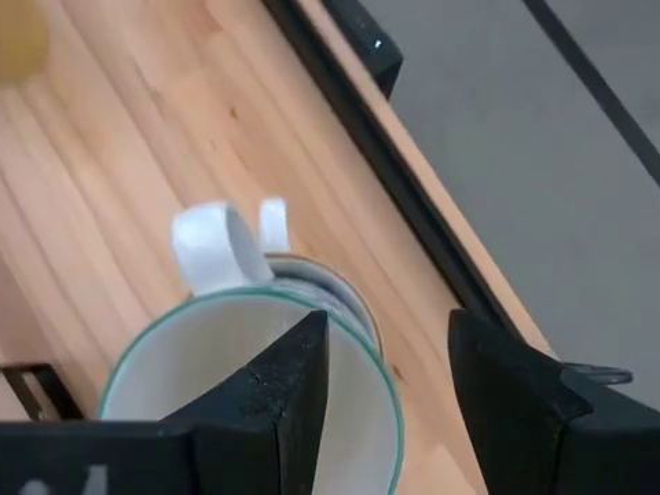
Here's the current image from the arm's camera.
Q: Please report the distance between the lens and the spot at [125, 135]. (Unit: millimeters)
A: 332 millimeters
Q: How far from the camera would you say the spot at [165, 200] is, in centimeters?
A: 32.5 centimeters
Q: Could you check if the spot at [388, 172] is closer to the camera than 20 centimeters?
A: nope
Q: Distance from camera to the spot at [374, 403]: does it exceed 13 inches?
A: nope
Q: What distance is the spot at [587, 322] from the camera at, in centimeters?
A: 121.1 centimeters
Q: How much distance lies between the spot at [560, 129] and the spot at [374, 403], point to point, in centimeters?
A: 145.3 centimeters
